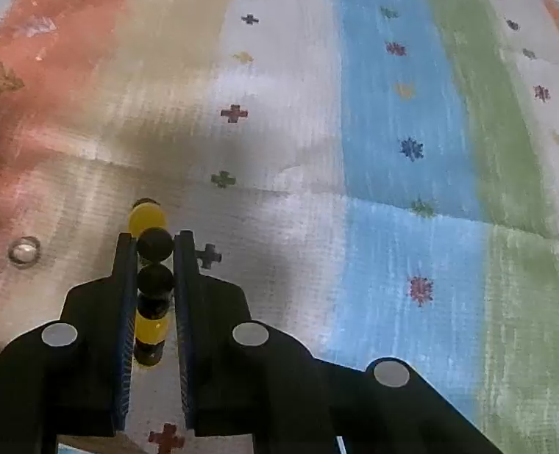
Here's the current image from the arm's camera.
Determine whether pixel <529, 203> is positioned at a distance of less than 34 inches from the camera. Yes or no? Yes
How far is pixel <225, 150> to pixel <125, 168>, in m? 0.070 metres
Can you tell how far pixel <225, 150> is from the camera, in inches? 12.2 inches
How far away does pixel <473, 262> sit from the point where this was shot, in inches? 12.2 inches
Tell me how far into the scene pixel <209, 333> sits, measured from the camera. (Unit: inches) 3.4 inches
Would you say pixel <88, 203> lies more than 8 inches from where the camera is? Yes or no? Yes
